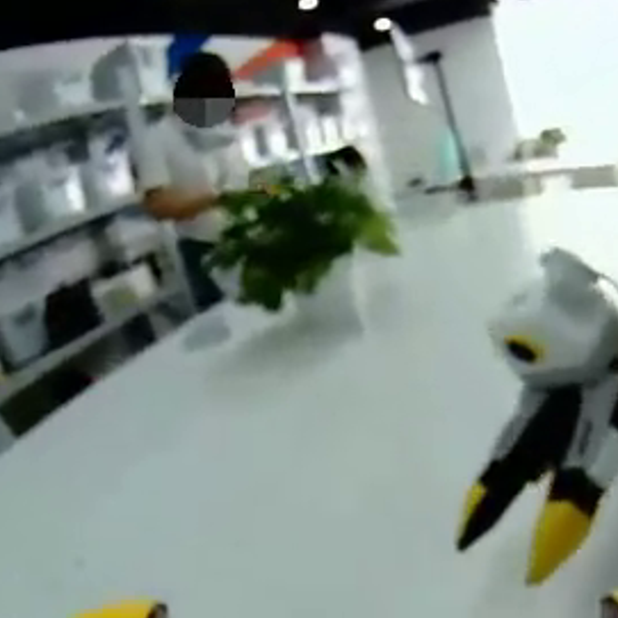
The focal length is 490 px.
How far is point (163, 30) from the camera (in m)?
2.60
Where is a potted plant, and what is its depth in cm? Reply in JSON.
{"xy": [290, 240], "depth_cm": 81.3}
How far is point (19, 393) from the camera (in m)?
2.03
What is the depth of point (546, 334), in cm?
27.9
